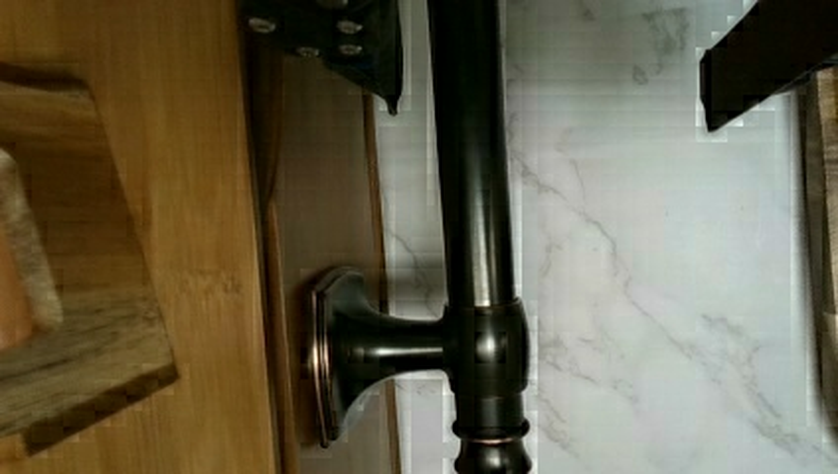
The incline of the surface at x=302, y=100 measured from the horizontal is 88 deg.
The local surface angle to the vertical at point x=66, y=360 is 2 deg.
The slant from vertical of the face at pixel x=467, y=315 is 79 deg.
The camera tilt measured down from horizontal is 77 deg.
